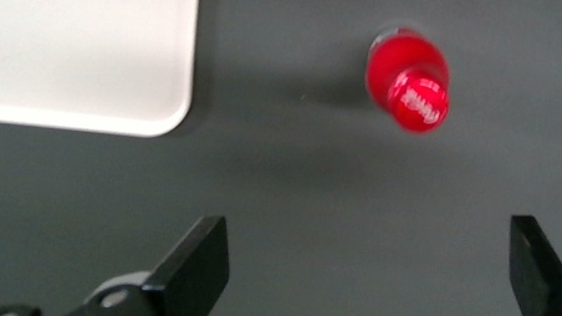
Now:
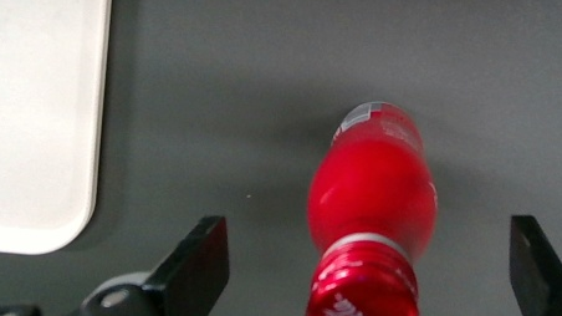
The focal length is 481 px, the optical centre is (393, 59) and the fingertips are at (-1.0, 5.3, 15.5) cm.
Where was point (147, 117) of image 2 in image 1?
[228, 37]
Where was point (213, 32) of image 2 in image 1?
out of view
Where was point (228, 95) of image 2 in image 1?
[289, 21]
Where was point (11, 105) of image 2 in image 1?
[126, 28]
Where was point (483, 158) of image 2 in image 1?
[476, 68]
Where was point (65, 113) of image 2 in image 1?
[166, 35]
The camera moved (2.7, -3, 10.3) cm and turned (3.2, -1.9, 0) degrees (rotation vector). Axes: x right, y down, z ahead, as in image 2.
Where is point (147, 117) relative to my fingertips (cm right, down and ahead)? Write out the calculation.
Match in image 1: (228, 37)
Lens distortion: small
Without the rotation = (228, 37) rotated by (-3.2, 1.9, 0) degrees = (246, 64)
Parallax in x = 246 - 147 = 99 px
Pixels from centre = 246 - 393 = -147 px
Depth = (focal length * move right - pixels from centre * move ahead) / parallax = (481 * 2.7 - (-147) * 10.3) / 99 = (1298.7 - (-1514.1)) / 99 = 2812.8 / 99 = 28.4 cm
Right of the camera: about -14.7 cm
Down from the camera: about 3.5 cm
Offset = (right, down, depth) - fingertips = (-14.7, 3.5, 28.4) - (-1.0, 5.3, 15.5) = (-13.7, -1.8, 12.9) cm
If I closed now, would that point be between the fingertips? no
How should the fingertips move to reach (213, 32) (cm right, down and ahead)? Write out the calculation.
Match in image 1: out of view, so can't triangulate
Estimated depth: about 28.2 cm
Right of the camera = (x - centre x) * depth / focal length = (213 - 393) * 28.2 / 481 = -10.6 cm
Down from the camera = (y - centre y) * depth / focal length = (32 - 59) * 28.2 / 481 = -1.6 cm
Offset = (right, down, depth) - fingertips = (-10.6, -1.6, 28.2) - (-1.0, 5.3, 15.5) = (-9.6, -6.9, 12.7) cm
If I closed now, would that point be between the fingertips? no
